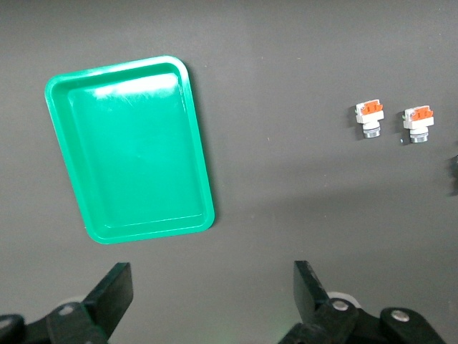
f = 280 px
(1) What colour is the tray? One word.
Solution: Green
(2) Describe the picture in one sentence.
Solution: An empty green tray and two small white and orange parts lie on a grey surface, with black gripper fingers at the bottom edge.
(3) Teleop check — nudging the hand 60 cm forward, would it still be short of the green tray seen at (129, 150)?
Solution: No.
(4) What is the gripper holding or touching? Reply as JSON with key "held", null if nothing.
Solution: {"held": null}
